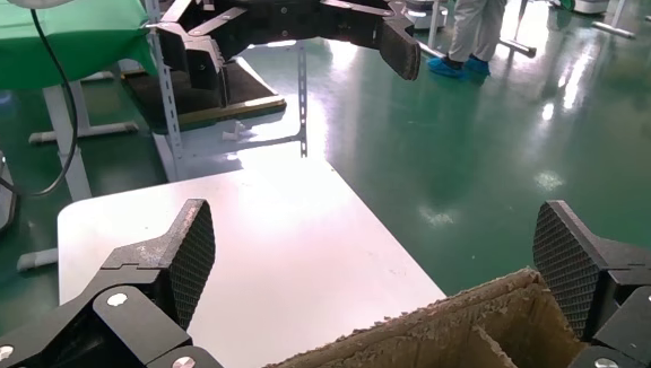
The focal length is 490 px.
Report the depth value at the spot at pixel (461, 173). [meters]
2.478 meters.
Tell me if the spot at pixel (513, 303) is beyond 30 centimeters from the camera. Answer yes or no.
yes
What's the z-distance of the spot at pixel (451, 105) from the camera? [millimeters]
About 3184 millimeters from the camera.
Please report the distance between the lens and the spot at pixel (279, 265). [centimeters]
The depth is 87.0 centimeters.
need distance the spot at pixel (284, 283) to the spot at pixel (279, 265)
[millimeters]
Roughly 47 millimeters in a straight line.
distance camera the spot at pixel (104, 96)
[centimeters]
Around 283.9 centimeters.
